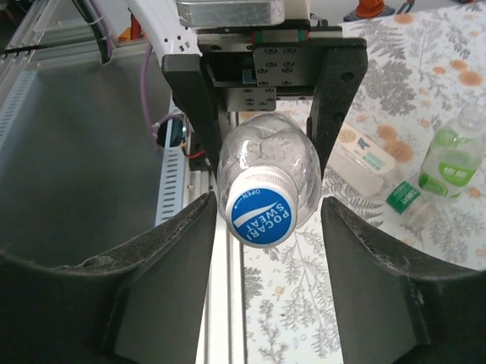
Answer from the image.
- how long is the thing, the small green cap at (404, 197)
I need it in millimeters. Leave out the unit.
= 39
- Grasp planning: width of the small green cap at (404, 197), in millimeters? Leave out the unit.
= 27
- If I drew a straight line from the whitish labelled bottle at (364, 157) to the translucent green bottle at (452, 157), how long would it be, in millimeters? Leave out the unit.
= 109
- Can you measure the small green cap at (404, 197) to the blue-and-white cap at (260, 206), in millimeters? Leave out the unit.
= 355
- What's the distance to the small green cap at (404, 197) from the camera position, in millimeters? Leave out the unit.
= 435
